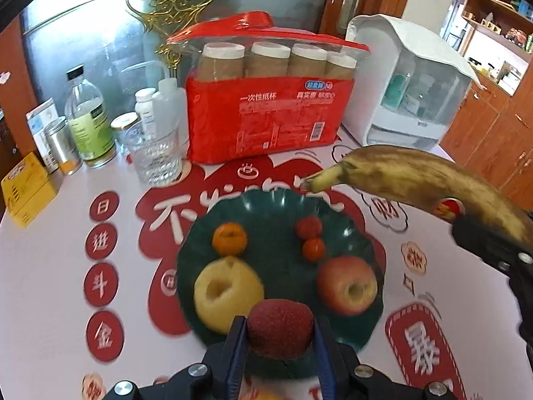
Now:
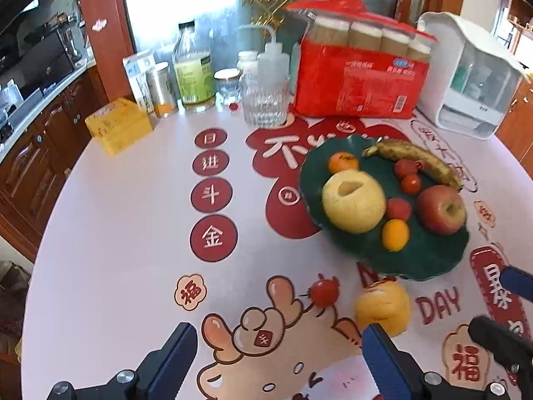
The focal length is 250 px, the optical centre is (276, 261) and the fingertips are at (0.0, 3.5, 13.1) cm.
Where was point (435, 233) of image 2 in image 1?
[336, 315]
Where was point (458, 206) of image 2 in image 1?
[364, 286]
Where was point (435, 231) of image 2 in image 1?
[336, 313]
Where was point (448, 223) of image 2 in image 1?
[351, 306]
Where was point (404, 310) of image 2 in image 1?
out of view
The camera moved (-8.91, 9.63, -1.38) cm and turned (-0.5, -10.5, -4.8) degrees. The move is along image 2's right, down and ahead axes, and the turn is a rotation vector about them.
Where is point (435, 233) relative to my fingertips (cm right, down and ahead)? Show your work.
Same point in image 1: (336, 315)
Lens distortion: too large to triangulate
Depth: about 26.8 cm
Right of the camera: about 20.0 cm
Down from the camera: about -3.5 cm
Offset = (right, down, depth) - fingertips = (20.0, -3.5, 26.8) - (0.0, 3.5, 13.1) = (20.0, -7.0, 13.7) cm
Between the fingers? no
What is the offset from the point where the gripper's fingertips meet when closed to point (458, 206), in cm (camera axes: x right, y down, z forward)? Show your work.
Same point in image 1: (364, 286)
Lens distortion: too large to triangulate
Depth: about 23.8 cm
Right of the camera: about 22.0 cm
Down from the camera: about -6.6 cm
Offset = (right, down, depth) - fingertips = (22.0, -6.6, 23.8) - (0.0, 3.5, 13.1) = (22.0, -10.1, 10.7) cm
Between the fingers? no
